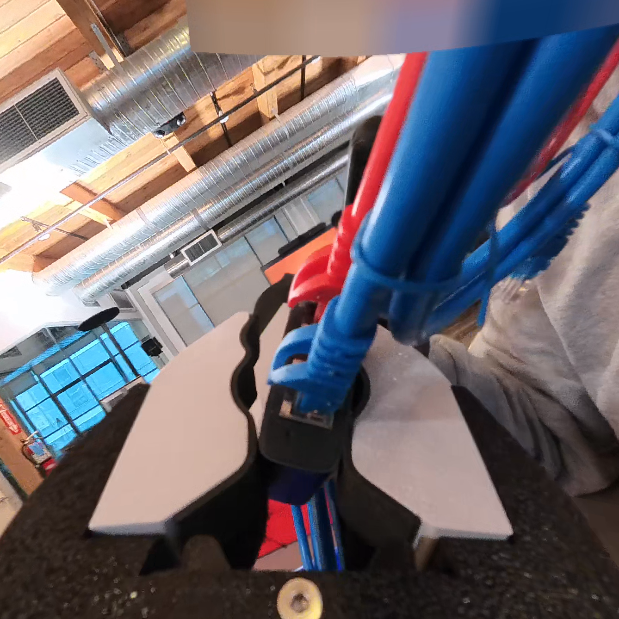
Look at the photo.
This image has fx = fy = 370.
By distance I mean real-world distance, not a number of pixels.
Euclidean pixel [336, 317]–pixel [71, 460]: 59 mm
pixel [377, 189] range from camera: 64 mm
pixel [170, 63] to pixel [205, 77] straight line: 239 mm
